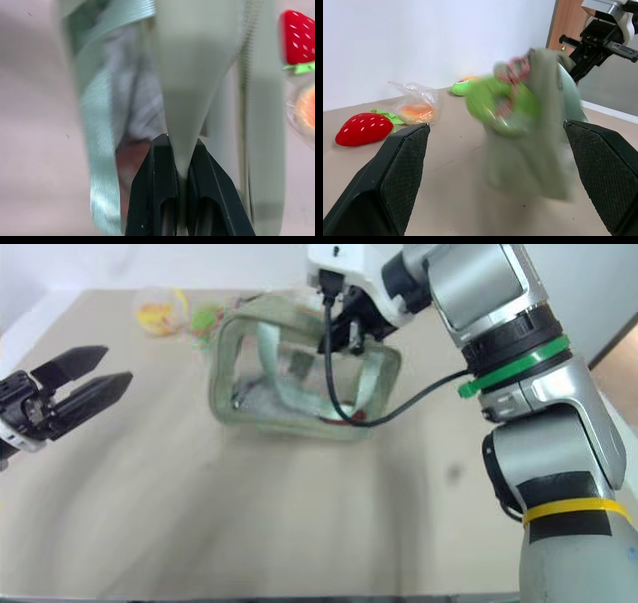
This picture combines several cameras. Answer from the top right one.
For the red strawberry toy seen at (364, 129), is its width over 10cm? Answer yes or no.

No

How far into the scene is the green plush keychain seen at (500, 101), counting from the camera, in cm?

19.2cm

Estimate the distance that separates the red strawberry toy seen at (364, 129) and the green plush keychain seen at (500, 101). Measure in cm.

34.1cm

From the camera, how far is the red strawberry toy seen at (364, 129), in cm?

40.2cm

